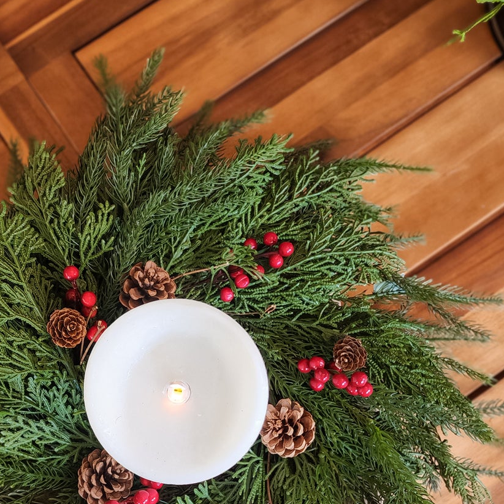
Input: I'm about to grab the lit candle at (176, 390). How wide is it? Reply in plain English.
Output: 9 cm or so.
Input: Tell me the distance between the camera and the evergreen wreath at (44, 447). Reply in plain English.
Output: Around 57 cm.
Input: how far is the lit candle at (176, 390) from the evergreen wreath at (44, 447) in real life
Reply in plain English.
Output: It's about 8 cm.
